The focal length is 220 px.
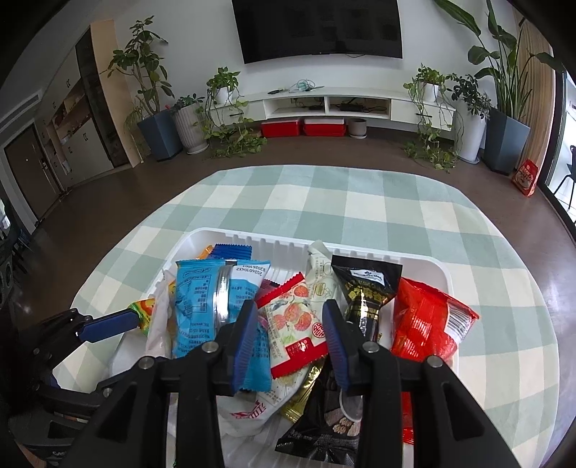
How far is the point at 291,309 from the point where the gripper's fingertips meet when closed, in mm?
9

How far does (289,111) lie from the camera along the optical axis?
5.345ft

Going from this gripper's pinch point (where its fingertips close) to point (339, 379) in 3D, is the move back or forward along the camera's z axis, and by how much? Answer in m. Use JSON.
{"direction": "back", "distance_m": 0.056}

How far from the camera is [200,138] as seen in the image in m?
1.814

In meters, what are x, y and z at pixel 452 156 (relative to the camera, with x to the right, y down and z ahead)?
(1.266, -0.716, 1.241)

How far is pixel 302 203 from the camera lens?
0.290m

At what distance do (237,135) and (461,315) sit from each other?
1991mm

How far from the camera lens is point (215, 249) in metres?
0.204

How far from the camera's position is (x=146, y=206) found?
140.0cm

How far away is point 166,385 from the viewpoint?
5.8 centimetres

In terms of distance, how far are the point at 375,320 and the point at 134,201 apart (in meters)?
2.014

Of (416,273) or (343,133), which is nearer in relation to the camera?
(416,273)

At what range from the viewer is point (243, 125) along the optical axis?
1647mm

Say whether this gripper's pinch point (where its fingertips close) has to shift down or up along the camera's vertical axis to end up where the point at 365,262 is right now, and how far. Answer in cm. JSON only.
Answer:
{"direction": "up", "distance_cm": 2.7}

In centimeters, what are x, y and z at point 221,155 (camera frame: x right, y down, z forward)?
(-57.3, -80.9, 171.2)

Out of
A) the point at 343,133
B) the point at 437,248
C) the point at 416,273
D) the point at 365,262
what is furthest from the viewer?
the point at 343,133

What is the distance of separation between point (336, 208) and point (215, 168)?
1.545m

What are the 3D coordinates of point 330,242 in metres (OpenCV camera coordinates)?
(0.046, -0.008, 0.242)

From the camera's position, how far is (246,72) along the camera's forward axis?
1492 millimetres

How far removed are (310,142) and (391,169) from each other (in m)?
0.713

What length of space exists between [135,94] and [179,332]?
300.7 centimetres

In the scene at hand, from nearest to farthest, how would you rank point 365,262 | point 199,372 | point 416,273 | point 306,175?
1. point 199,372
2. point 365,262
3. point 416,273
4. point 306,175

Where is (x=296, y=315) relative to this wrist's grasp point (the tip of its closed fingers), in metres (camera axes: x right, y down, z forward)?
(0.004, 0.005, 0.005)

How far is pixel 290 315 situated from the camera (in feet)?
0.446

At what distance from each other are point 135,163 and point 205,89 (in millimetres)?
1394

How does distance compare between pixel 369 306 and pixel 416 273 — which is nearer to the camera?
pixel 369 306

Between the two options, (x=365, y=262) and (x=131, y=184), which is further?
(x=131, y=184)
